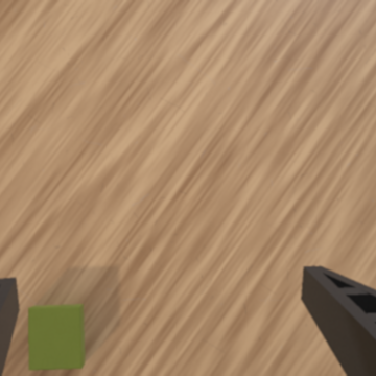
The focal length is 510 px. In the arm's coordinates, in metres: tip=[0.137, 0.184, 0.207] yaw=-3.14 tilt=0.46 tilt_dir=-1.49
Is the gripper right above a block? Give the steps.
Block: at (57, 336)
Spot straight below the gripper: (149, 276)
Gap right in the picture ≈ -0.050 m
Gap up in the picture ≈ -0.030 m
Picture right, in the arm's axes = (cos(yaw), sin(yaw)) = (cos(-3.14), sin(-3.14)) = (-1.000, -0.002)
Picture up, in the arm's axes = (-sin(yaw), cos(yaw)) = (0.002, -1.000)
Move = gap right × picture right + gap up × picture up = -0.050 × (-1.000, -0.002) + (-0.030) × (0.002, -1.000) = (0.050, 0.030) m
New position = tip + move = (0.137, 0.184) + (0.050, 0.030) = (0.187, 0.214) m
Distance to move = √(0.050² + 0.030²) = 0.058 m
Lined up (within 0.02 m)? 0.058 ≥ 0.02, so no
